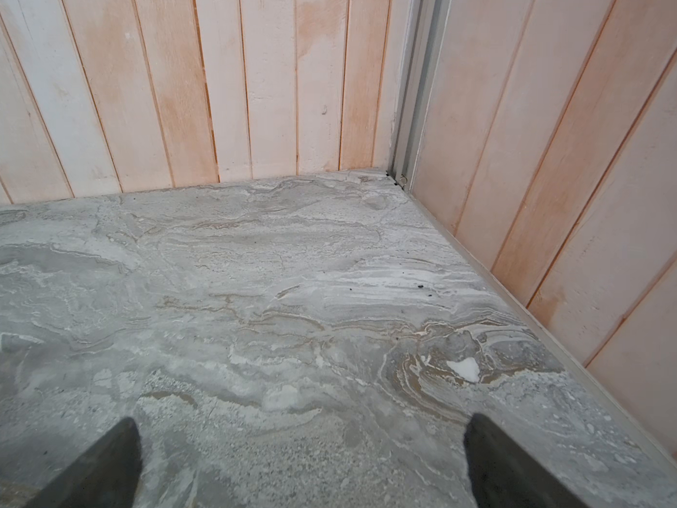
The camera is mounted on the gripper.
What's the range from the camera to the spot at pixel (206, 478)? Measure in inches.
6.7 in
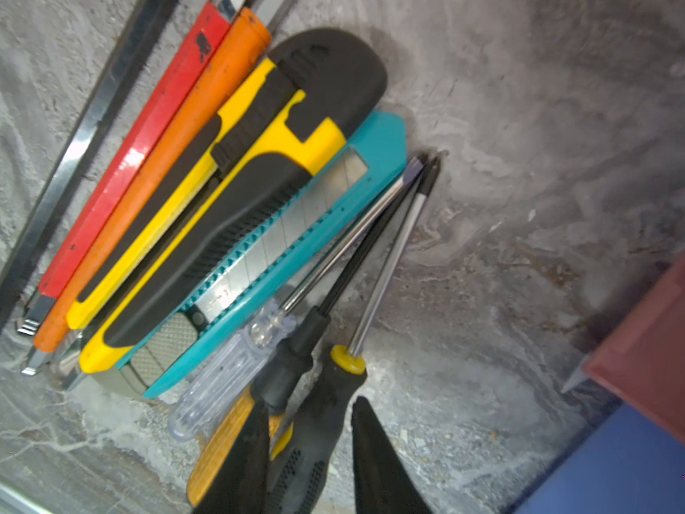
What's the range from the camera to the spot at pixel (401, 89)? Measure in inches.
4.0 in
